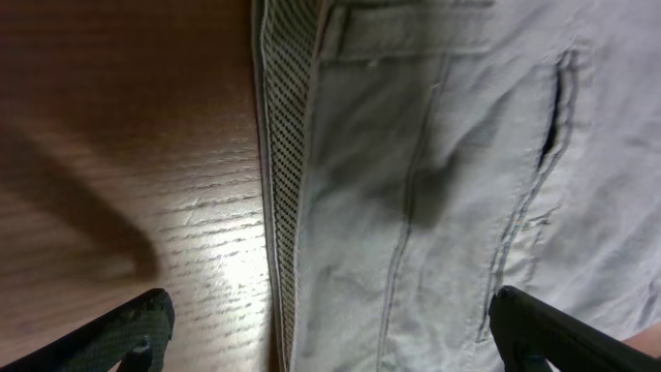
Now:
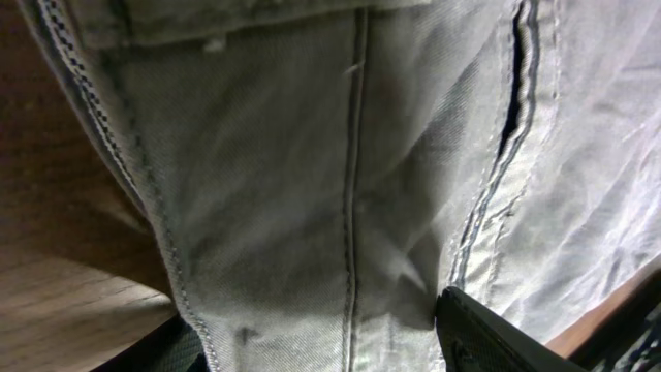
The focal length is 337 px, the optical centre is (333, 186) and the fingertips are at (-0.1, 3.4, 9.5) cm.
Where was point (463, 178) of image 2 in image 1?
[498, 172]
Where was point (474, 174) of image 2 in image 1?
[510, 173]
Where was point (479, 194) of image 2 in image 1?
[520, 195]
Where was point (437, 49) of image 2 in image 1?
[487, 80]
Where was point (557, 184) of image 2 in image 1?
[591, 205]
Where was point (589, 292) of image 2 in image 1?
[621, 318]
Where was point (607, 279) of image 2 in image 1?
[642, 312]
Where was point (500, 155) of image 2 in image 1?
[540, 166]
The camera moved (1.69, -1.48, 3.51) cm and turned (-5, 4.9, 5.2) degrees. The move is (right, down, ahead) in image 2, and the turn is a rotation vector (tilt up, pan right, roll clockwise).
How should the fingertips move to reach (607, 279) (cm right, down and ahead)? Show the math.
In image 1: (642, 312)
Lens distortion: small
Without the rotation = (642, 312) rotated by (5, -4.9, -5.2) degrees = (594, 248)
Shift in y = 248 - 279 = -31 px
Pixels from centre = 248 - 186 = 62 px
Depth = (focal length * move down - pixels from centre * move ahead) / shift = (337 * (-1.48) - 62 * 3.51) / (-31) = (-498.76 - 217.62) / (-31) = -716.38 / (-31) = 23.1 cm
Right of the camera ≈ 19.1 cm
Down from the camera ≈ 6.5 cm
From the fingertips = (right, down, depth) - fingertips = (19.1, 6.5, 23.1) - (-0.1, 3.4, 9.5) = (19.2, 3.1, 13.6) cm
Between the fingers? no
